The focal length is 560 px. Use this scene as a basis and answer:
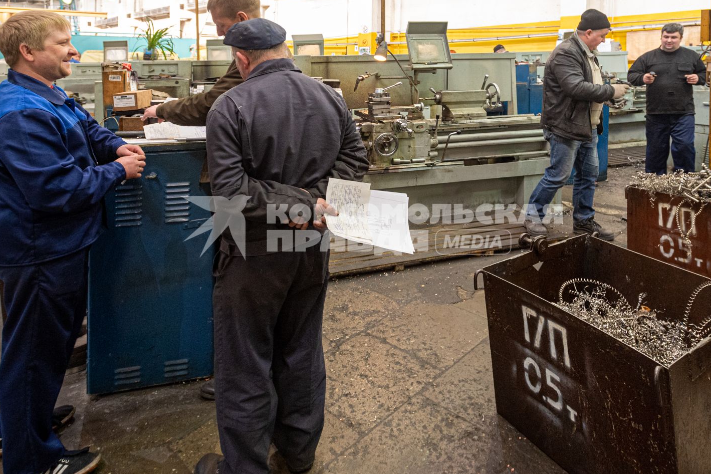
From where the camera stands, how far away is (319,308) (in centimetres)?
156

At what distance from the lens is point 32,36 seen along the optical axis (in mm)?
1459

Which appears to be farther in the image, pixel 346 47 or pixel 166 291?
pixel 346 47

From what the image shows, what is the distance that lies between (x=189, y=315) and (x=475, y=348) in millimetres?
1162

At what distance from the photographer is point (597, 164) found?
3.65m

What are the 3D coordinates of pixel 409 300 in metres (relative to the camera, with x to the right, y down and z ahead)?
(0.28, 0.32, 2.85)

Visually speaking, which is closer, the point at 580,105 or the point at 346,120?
the point at 346,120

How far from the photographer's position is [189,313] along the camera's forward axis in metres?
2.05

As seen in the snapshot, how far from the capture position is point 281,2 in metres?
13.5

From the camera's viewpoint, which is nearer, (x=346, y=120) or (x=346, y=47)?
(x=346, y=120)

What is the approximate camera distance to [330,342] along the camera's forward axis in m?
2.44

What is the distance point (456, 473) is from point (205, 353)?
3.36 feet

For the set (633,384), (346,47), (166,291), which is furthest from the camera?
(346,47)

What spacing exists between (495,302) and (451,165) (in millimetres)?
2057

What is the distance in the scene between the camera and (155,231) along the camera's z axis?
6.37 ft

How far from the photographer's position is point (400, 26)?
37.0 ft

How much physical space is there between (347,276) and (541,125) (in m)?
1.69

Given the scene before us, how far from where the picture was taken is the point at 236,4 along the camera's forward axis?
6.19ft

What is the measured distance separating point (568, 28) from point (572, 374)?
8.04 metres

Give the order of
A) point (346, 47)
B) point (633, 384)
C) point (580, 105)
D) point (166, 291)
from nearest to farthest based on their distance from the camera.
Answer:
point (633, 384), point (166, 291), point (580, 105), point (346, 47)

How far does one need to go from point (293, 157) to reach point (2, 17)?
1463 centimetres

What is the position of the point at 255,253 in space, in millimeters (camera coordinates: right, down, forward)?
(-243, 40, 1371)

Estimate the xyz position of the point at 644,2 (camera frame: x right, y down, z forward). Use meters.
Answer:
(4.11, -3.33, 7.80)
